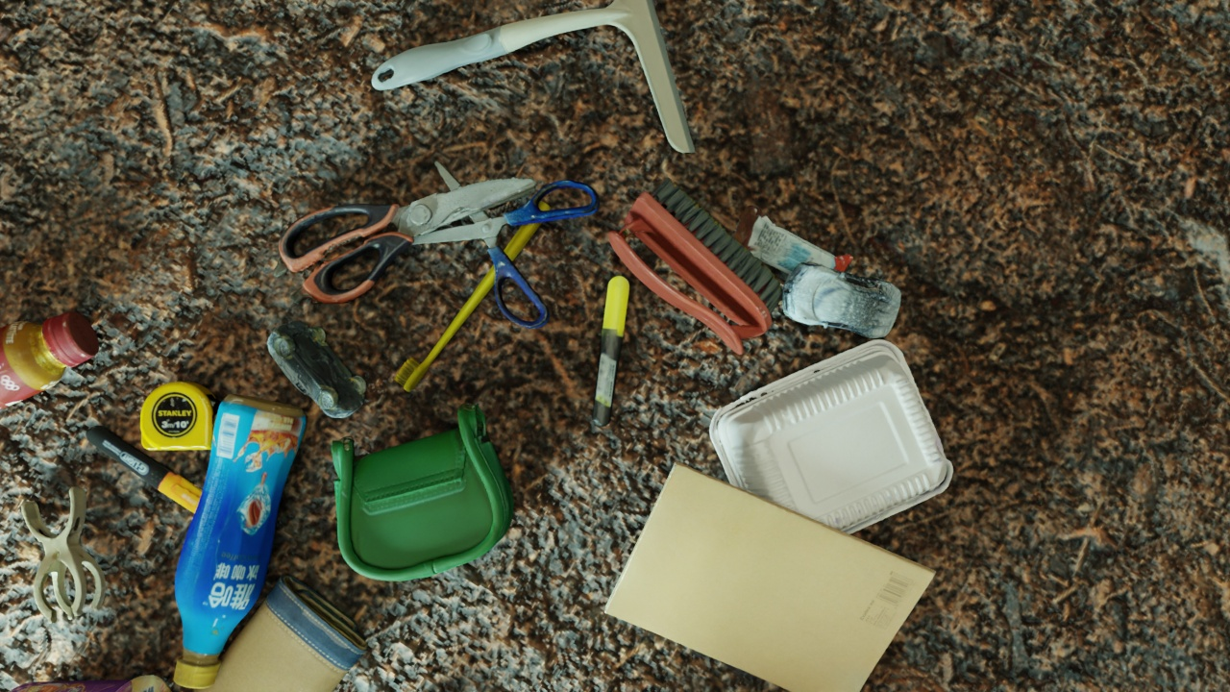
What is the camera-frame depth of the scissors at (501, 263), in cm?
71.0
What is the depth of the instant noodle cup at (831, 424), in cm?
69.8
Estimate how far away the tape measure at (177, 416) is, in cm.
70.2
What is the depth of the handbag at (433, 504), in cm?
68.4
